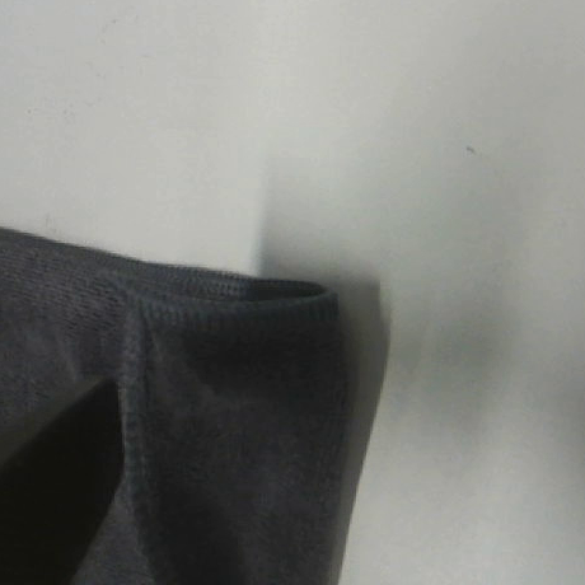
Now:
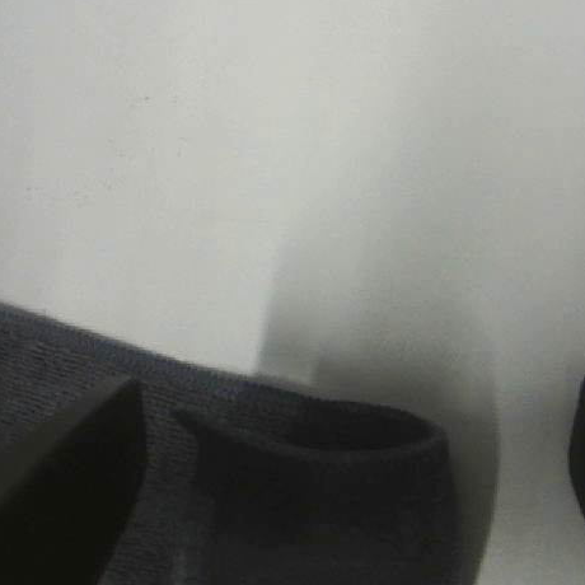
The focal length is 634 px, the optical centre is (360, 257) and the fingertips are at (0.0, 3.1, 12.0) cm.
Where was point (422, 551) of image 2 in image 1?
[309, 388]
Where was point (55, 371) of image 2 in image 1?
[40, 268]
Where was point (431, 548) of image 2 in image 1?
[317, 386]
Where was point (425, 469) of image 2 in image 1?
[303, 318]
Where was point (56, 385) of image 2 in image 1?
[40, 280]
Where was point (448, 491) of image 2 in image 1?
[327, 339]
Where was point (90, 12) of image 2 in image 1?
out of view
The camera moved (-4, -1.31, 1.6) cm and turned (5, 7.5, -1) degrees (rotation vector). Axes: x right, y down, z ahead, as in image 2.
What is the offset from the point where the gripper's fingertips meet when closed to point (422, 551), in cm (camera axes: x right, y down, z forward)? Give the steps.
Same point in image 1: (309, 388)
Lens distortion: small
Without the rotation = (309, 388) rotated by (-5, -7.5, 1) degrees = (219, 449)
Shift in x = 219 − 422 = -203 px
Pixels from centre = 219 − 360 = -141 px
Depth = (focal length × move right − pixels from centre × move ahead) ÷ shift = (634 × (-4) − (-141) × 1.6) ÷ (-203) = (-2536 − (-225.6)) ÷ (-203) = -2310.4 ÷ (-203) = 11.4 cm
Right of the camera = (x − centre x) × depth ÷ focal length = (422 − 360) × 11.4 ÷ 634 = 1.1 cm
Down from the camera = (y − centre y) × depth ÷ focal length = (551 − 257) × 11.4 ÷ 634 = 5.3 cm
From the fingertips = (right, down, depth) − fingertips = (1.1, 5.3, 11.4) − (0.0, 3.1, 12.0) = (1.1, 2.2, -0.6) cm
Between the fingers? maybe
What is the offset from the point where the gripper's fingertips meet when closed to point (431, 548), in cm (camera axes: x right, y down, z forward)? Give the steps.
Same point in image 1: (317, 386)
Lens distortion: small
Without the rotation = (317, 386) rotated by (-5, -7.5, 1) degrees = (228, 446)
Shift in x = 228 − 431 = -203 px
Pixels from centre = 228 − 360 = -132 px
Depth = (focal length × move right − pixels from centre × move ahead) ÷ shift = (634 × (-4) − (-132) × 1.6) ÷ (-203) = (-2536 − (-211.2)) ÷ (-203) = -2324.8 ÷ (-203) = 11.5 cm
Right of the camera = (x − centre x) × depth ÷ focal length = (431 − 360) × 11.5 ÷ 634 = 1.3 cm
Down from the camera = (y − centre y) × depth ÷ focal length = (548 − 257) × 11.5 ÷ 634 = 5.3 cm
From the fingertips = (right, down, depth) − fingertips = (1.3, 5.3, 11.5) − (0.0, 3.1, 12.0) = (1.3, 2.2, -0.5) cm
Between the fingers? maybe
